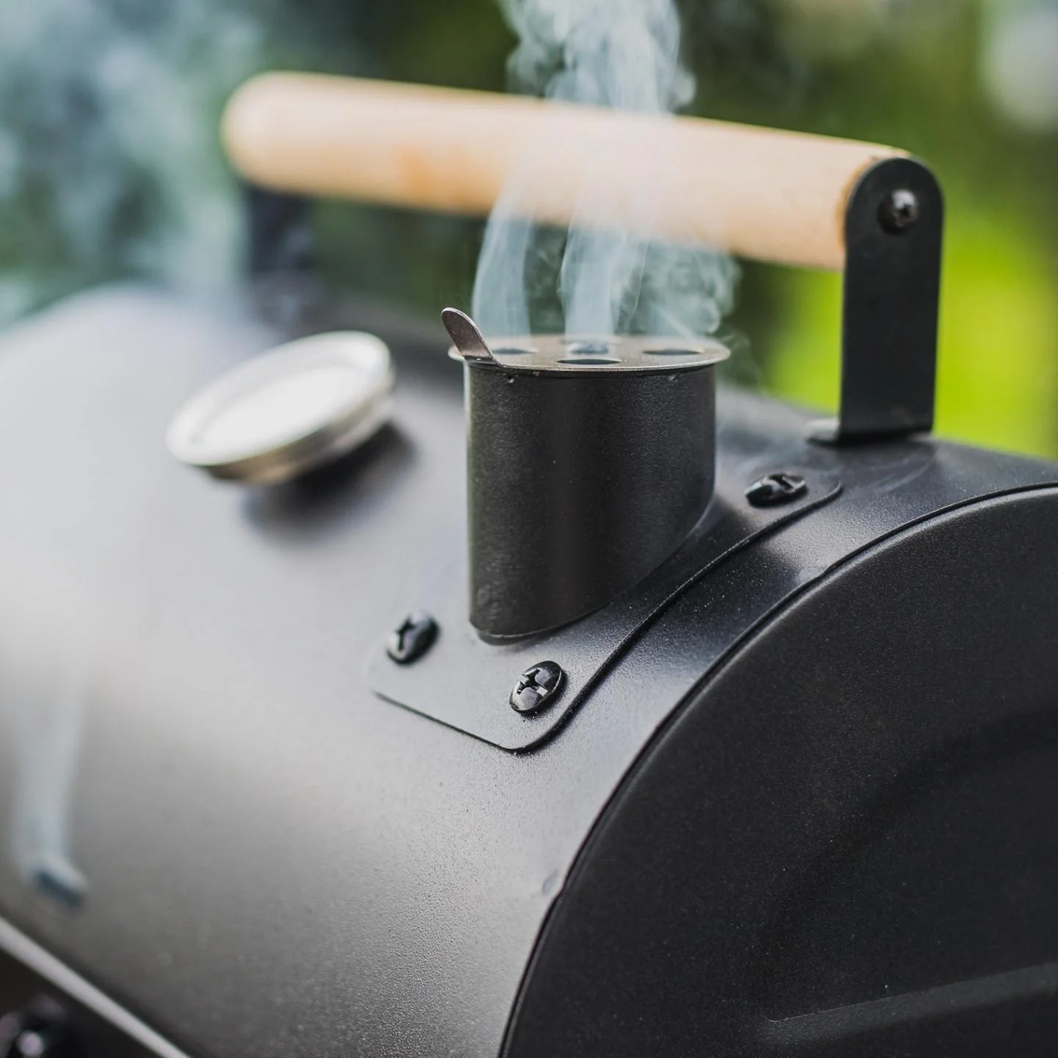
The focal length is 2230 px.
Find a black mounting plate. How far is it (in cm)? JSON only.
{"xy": [581, 644], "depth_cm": 45.1}
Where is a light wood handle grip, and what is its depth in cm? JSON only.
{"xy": [550, 163], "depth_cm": 54.7}
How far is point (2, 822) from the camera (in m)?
0.585
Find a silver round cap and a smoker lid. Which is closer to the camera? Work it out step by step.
Silver round cap: at (288, 410), depth ≈ 56.9 cm
Smoker lid: at (579, 351), depth ≈ 46.4 cm
Comparison: 46.4 < 56.9
Closer: smoker lid
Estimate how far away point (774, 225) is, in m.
0.499
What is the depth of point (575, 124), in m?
0.545
